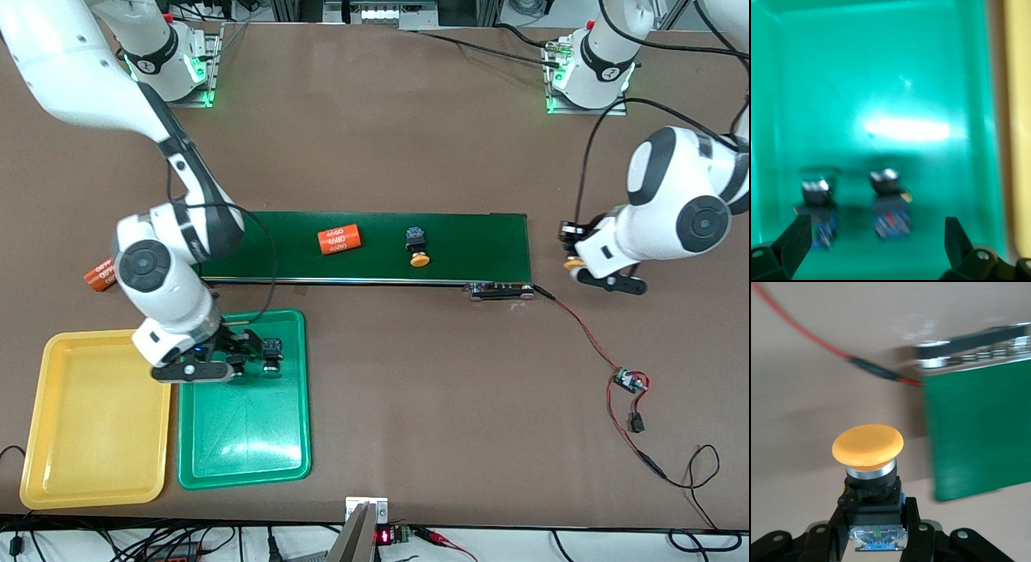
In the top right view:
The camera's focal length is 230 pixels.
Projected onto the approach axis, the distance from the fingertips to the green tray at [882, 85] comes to 4.0 in.
